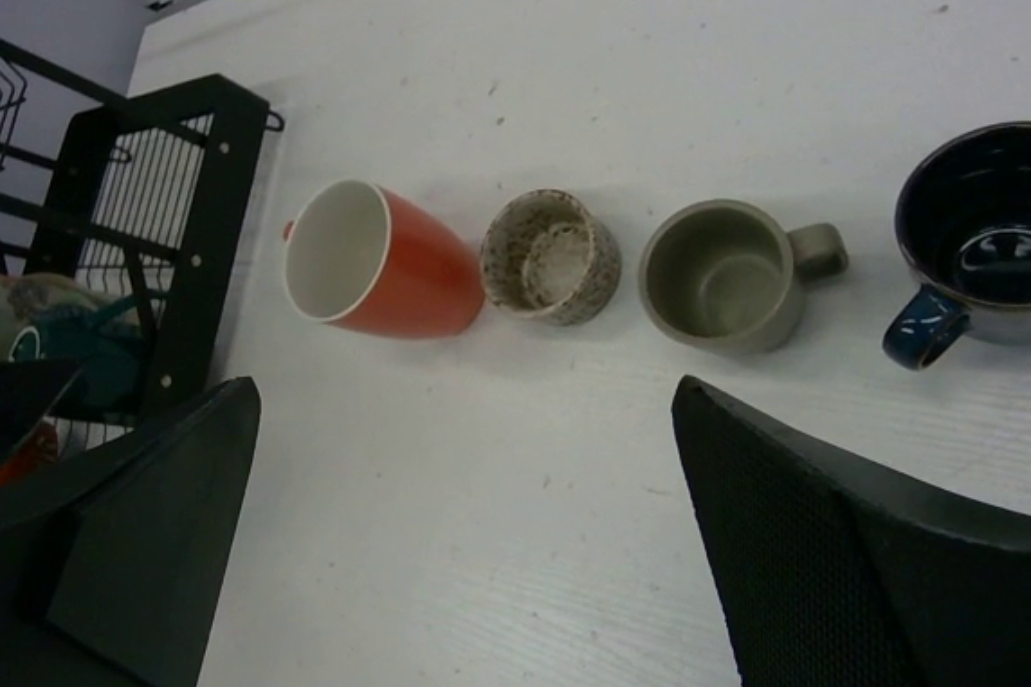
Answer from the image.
the mug at <725, 274> span across: 7 cm
the dish rack at <139, 213> depth: 72 cm
deeper object, the mug at <725, 274> vs the speckled beige cup at <552, 258>: the speckled beige cup
